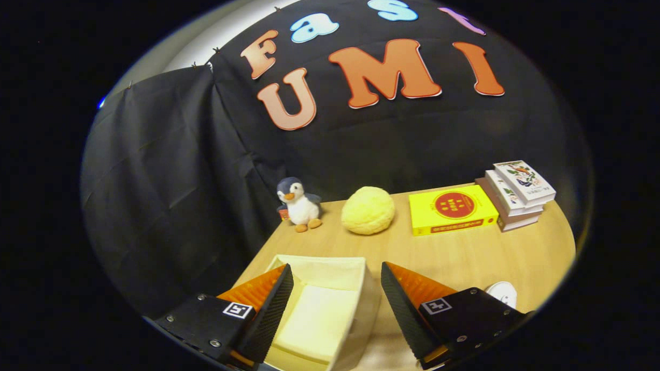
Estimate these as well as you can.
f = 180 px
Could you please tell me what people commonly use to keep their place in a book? A bookmark
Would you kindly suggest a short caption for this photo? Robot gripper facing a tabletop of objects
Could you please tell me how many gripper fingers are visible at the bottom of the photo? There are two gripper fingers visible.
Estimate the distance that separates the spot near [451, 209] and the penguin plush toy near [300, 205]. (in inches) The distance is about 19.5 inches.
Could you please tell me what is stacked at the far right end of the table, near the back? It is a stack of white, book-like or box-like items with printed covers.
